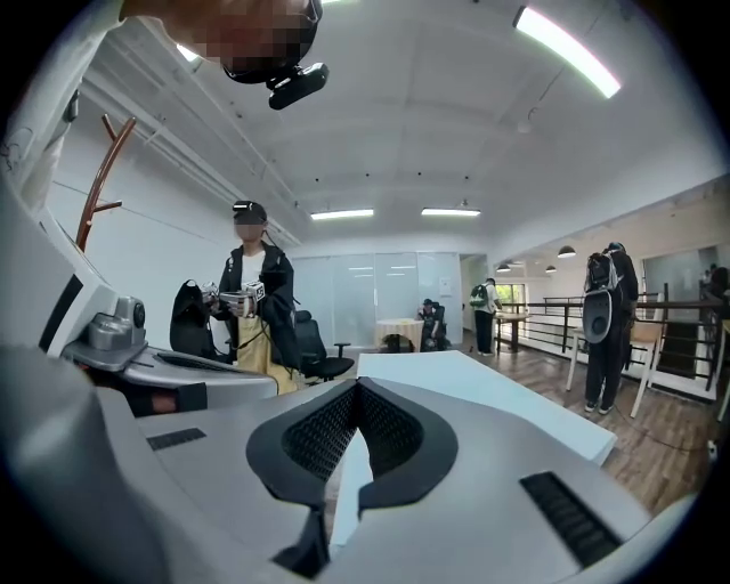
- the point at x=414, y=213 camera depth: 157.3 in
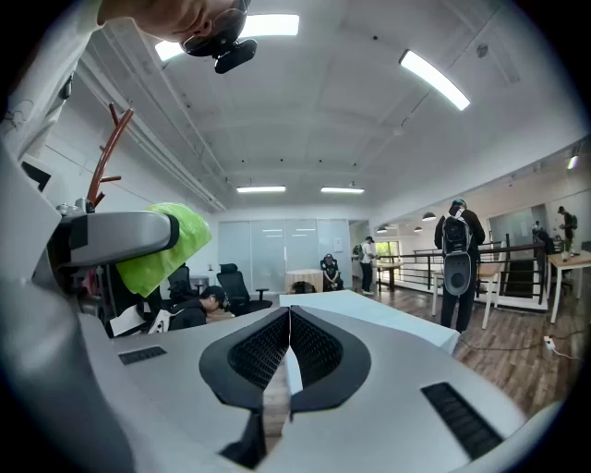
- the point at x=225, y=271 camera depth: 80.7 in
